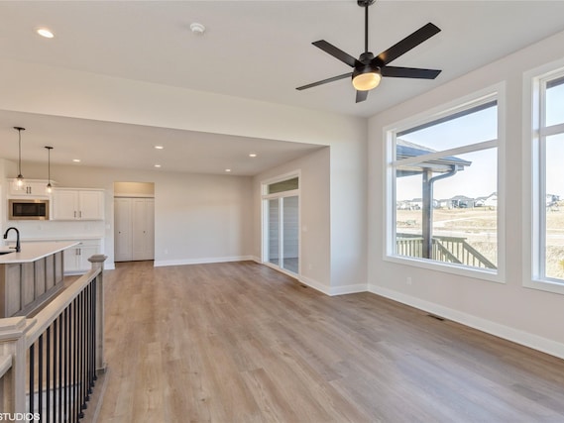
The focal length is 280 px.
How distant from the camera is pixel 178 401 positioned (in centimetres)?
216

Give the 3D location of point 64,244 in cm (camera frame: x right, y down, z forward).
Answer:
(-417, 63, 530)

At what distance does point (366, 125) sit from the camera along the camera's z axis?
5294mm

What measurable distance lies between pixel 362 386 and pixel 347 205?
10.5 ft

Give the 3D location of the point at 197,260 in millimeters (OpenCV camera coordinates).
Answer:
(-2484, 1428, 8177)

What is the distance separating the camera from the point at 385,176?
4.88 meters

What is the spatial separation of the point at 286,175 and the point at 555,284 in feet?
15.8

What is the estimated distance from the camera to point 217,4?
2.41 m

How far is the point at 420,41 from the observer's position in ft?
6.75

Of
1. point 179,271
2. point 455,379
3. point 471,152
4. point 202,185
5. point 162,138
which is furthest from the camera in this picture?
point 202,185

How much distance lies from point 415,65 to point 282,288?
415 cm

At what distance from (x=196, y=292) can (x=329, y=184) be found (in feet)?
10.2

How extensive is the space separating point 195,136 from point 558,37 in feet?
14.4

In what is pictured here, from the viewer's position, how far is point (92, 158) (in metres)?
6.01

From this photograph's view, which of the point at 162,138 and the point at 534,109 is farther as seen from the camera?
the point at 162,138

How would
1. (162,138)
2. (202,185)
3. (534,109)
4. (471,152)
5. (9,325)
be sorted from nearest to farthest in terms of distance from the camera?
(9,325) → (534,109) → (471,152) → (162,138) → (202,185)

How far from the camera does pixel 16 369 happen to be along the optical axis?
3.07ft

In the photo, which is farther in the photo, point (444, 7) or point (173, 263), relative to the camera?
point (173, 263)

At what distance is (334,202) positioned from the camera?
500 cm

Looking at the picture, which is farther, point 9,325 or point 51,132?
point 51,132

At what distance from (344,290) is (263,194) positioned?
12.7 ft

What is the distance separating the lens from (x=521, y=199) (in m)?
3.13

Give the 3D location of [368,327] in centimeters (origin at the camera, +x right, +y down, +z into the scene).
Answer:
(109, 147, 357)
